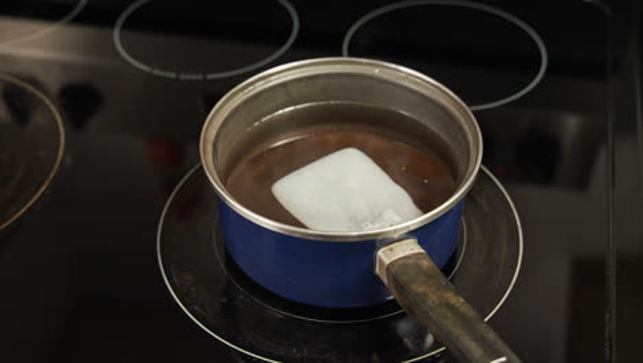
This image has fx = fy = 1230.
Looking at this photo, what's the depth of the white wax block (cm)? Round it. 71
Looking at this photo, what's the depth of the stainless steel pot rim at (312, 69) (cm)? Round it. 74
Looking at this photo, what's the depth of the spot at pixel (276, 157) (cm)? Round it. 75
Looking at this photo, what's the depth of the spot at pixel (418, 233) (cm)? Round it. 65
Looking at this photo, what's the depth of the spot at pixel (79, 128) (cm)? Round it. 80
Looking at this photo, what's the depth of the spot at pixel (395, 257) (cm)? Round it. 64
